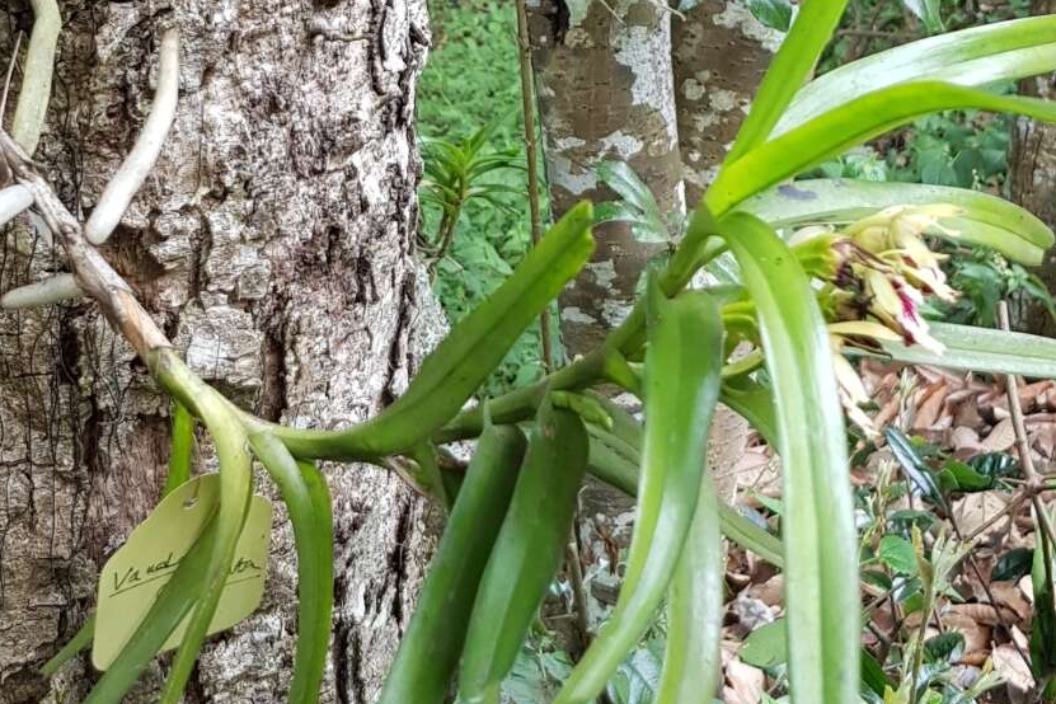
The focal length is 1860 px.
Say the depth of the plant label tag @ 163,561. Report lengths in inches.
The plant label tag @ 163,561 sits about 28.4 in away.

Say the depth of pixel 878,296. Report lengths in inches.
Pixel 878,296 sits about 23.0 in away.

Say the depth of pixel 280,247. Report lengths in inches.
Pixel 280,247 sits about 32.8 in away.

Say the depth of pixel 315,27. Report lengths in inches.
Pixel 315,27 sits about 32.4 in away.

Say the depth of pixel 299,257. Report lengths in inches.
Pixel 299,257 sits about 33.2 in away.

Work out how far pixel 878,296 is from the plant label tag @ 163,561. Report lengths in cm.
That's roughly 30.1 cm.

